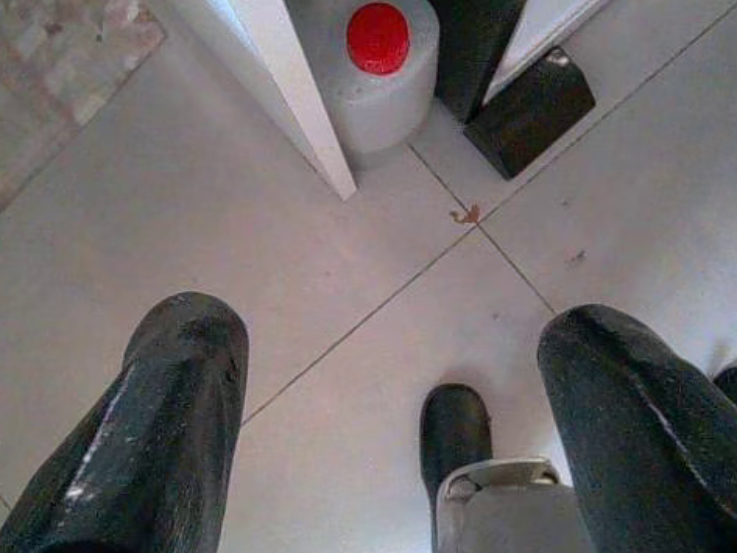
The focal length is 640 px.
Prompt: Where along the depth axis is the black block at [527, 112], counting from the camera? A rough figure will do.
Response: 24 in

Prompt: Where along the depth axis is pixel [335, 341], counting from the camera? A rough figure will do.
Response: 26 in

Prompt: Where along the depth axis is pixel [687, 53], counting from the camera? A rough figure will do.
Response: 25 in

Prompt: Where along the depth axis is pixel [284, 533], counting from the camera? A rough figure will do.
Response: 26 in

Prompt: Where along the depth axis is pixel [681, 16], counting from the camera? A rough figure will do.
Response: 25 in

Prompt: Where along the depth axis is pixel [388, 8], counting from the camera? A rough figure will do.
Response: 17 in

